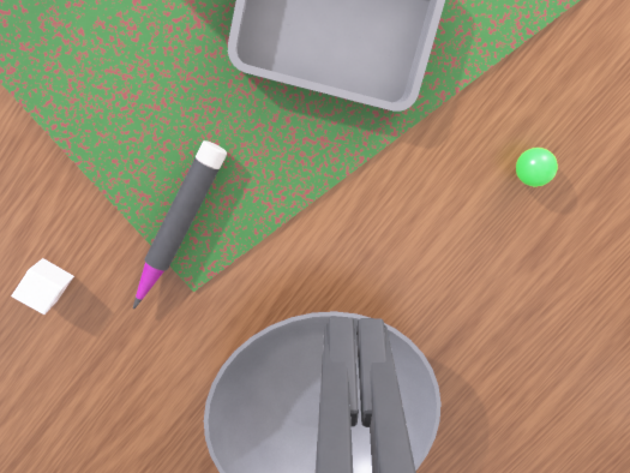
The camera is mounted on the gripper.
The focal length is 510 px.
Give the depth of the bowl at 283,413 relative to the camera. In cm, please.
Roughly 39.3 centimeters.
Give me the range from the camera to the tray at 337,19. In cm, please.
Maybe 31.3 centimeters.
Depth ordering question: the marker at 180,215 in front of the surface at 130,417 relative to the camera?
Yes
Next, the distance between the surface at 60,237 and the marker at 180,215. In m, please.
Around 0.087 meters, point to point.
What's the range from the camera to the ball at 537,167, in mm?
It's about 333 millimeters away.
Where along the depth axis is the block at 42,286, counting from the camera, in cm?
The camera is 32.8 centimeters from the block at 42,286.
